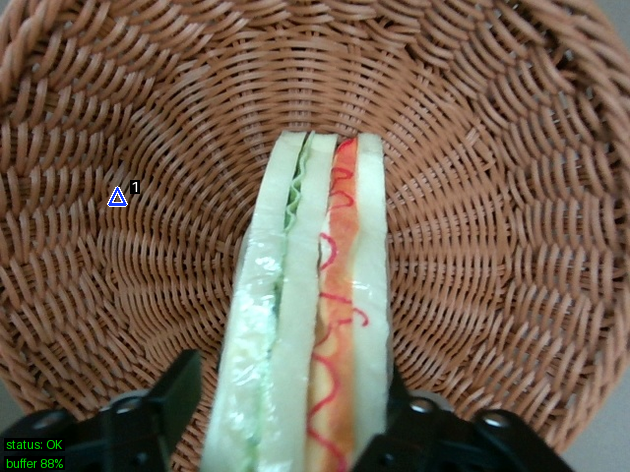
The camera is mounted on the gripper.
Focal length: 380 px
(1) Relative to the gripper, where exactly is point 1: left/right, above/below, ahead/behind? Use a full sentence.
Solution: The TCP reaches point 1 after a tool-frame translation of 9 cm to the left, 7 cm up and 4 cm forward.
